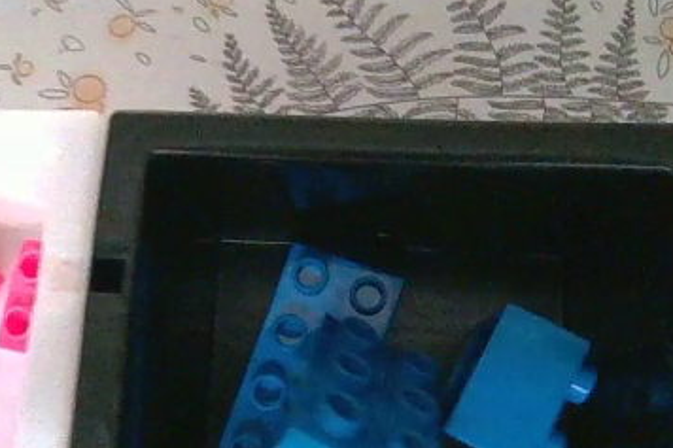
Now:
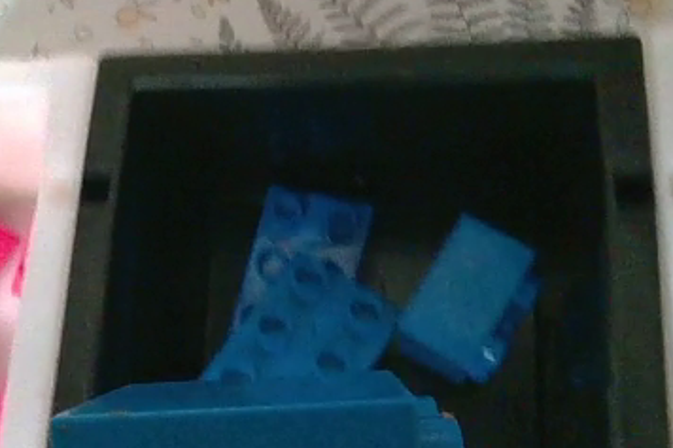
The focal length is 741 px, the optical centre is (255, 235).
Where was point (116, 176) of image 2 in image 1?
[130, 260]
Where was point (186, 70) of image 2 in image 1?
[211, 135]
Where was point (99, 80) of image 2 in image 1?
[109, 141]
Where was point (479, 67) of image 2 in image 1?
[547, 152]
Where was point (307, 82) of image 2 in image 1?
[351, 157]
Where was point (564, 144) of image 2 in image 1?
[629, 234]
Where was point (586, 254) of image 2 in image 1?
[656, 367]
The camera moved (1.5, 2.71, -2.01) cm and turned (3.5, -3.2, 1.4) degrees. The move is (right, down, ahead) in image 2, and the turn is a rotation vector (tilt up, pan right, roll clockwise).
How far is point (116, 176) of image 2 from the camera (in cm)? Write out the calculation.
Same point in image 1: (130, 260)
Lens distortion: small
Without the rotation = (130, 260) rotated by (-3.5, 3.2, -1.4) degrees = (173, 308)
Parallax in y = 308 - 176 = 132 px
Pixels from centre = 308 - 235 = 73 px
Depth = (focal length × move down - pixels from centre × move ahead) / parallax = (741 × 2.71 - 73 × (-2.01)) / 132 = (2008.11 - (-146.73)) / 132 = 2154.84 / 132 = 16.3 cm
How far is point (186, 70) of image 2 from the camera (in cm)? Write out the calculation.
Same point in image 1: (211, 135)
Lens distortion: small
Without the rotation = (211, 135) rotated by (-3.5, 3.2, -1.4) degrees = (251, 182)
Parallax in y = 182 - 70 = 112 px
Pixels from centre = 182 - 235 = -53 px
Depth = (focal length × move down - pixels from centre × move ahead) / parallax = (741 × 2.71 - (-53) × (-2.01)) / 112 = (2008.11 - 106.53) / 112 = 1901.58 / 112 = 17.0 cm
